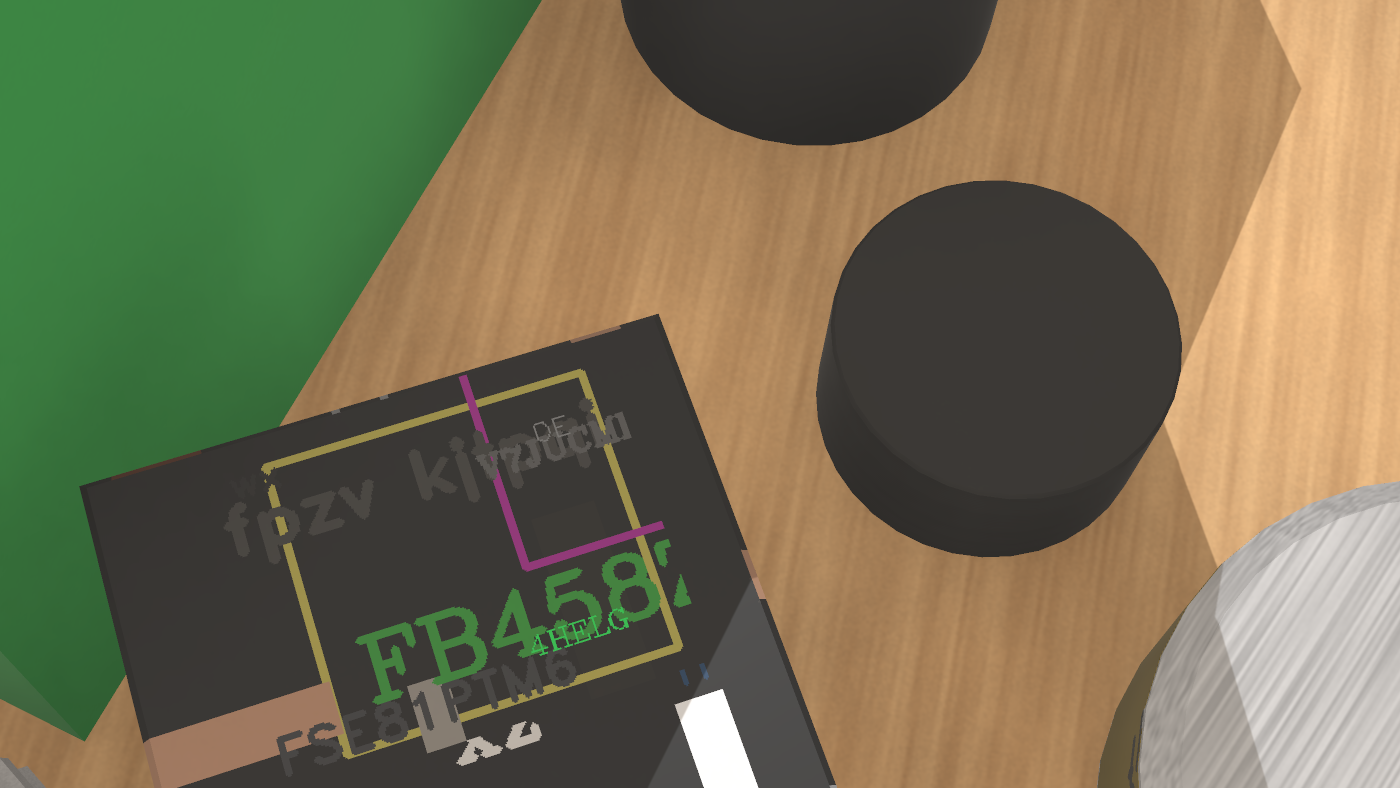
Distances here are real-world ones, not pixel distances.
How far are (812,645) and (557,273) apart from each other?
6.8cm

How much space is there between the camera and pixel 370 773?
21.0 cm

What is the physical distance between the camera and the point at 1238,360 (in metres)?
0.311

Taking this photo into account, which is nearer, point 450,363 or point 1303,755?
point 1303,755

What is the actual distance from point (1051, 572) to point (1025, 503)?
2.3cm

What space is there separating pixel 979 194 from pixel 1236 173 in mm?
54

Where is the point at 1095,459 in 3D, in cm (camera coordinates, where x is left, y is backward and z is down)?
(-5.2, -27.8, 0.9)

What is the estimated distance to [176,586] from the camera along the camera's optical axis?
0.217 metres

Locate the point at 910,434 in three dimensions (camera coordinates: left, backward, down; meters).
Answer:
(-0.028, -0.278, 0.005)

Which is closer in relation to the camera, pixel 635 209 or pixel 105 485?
pixel 105 485

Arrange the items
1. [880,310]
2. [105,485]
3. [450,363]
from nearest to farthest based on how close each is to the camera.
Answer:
[105,485], [880,310], [450,363]

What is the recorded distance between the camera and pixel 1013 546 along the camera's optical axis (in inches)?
11.53

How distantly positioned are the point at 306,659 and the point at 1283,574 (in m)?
0.122

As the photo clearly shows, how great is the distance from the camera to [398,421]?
225mm

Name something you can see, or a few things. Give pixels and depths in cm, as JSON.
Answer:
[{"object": "cylinder", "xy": [995, 367], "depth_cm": 28.2}]

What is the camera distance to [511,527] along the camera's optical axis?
0.725ft

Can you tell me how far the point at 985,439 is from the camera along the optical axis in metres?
0.278

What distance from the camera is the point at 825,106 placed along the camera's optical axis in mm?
313
